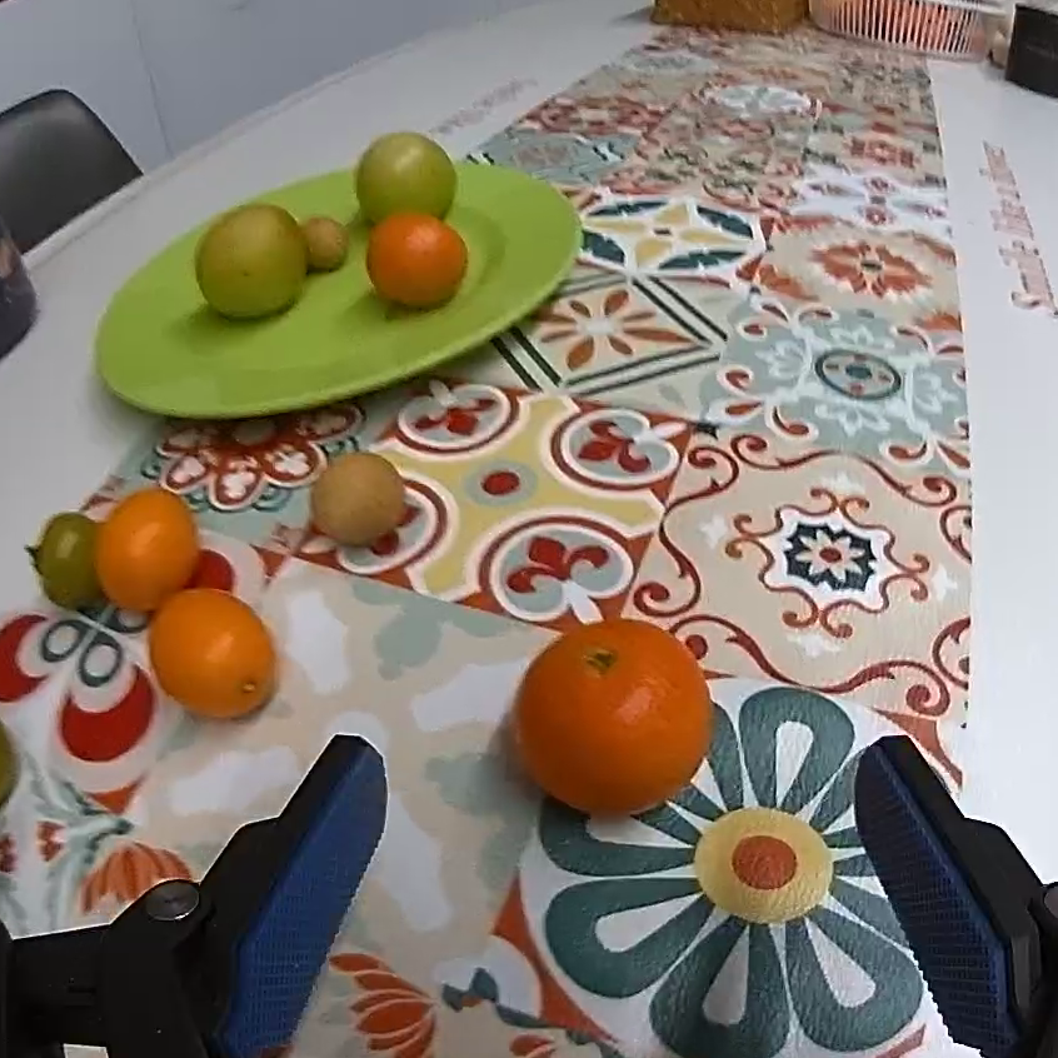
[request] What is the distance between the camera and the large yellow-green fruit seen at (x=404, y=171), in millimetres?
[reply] 319
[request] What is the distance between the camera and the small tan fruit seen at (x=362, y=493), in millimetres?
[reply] 202
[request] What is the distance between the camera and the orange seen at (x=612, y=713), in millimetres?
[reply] 144
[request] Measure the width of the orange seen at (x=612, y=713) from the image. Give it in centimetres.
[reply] 4.0
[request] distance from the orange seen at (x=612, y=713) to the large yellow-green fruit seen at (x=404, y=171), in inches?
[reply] 11.2
